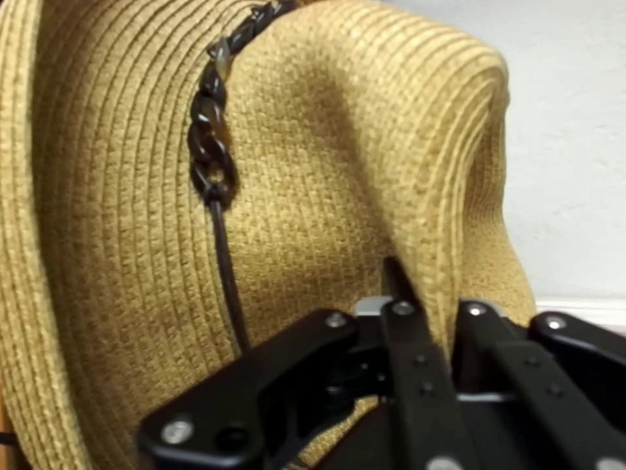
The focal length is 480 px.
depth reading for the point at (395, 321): 12.0cm.
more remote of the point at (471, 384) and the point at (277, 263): The point at (277, 263).
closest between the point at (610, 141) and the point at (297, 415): The point at (297, 415).
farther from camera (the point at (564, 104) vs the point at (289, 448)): The point at (564, 104).
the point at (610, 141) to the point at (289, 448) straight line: 31.3cm.
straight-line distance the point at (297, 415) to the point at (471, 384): 4.2cm.
